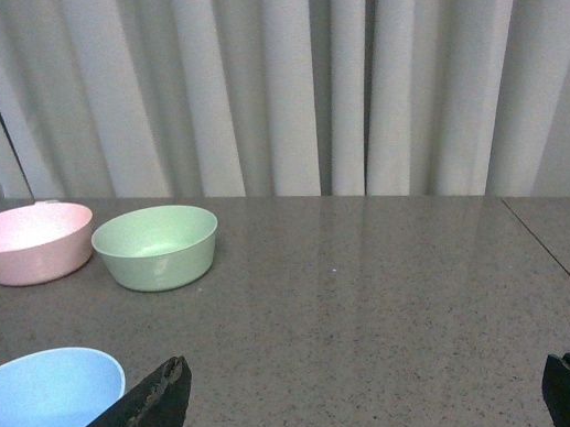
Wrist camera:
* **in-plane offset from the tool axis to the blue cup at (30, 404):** left 0.157 m and down 0.104 m
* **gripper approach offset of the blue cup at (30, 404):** 0.082 m
